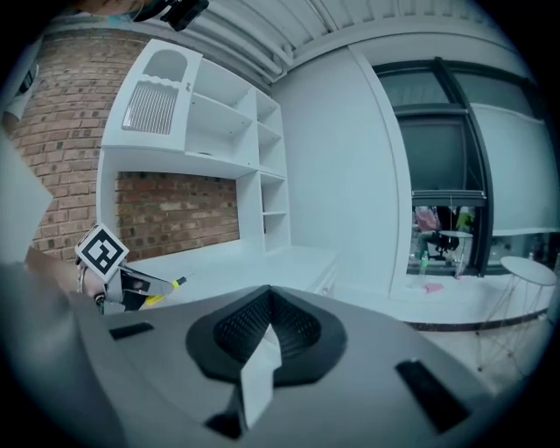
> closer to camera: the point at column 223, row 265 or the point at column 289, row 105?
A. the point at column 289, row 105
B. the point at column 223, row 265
B
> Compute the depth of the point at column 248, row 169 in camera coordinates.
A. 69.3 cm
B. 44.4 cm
A
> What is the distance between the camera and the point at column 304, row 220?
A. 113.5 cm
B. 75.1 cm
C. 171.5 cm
A
